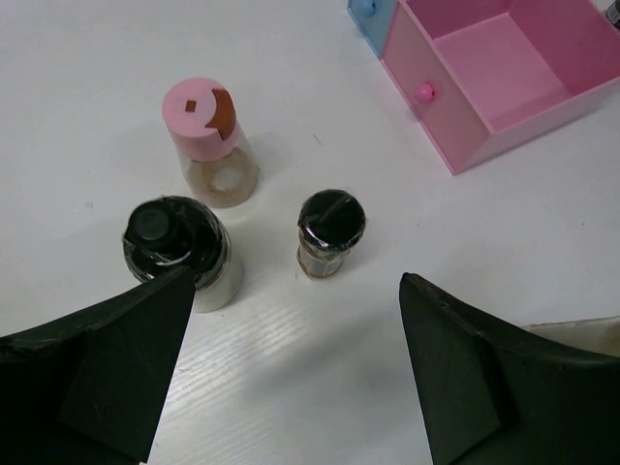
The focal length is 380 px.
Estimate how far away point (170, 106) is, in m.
0.247
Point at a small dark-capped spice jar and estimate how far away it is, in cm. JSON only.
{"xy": [332, 217], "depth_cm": 23.2}
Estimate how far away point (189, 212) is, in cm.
22.4
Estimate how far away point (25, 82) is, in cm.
36.6
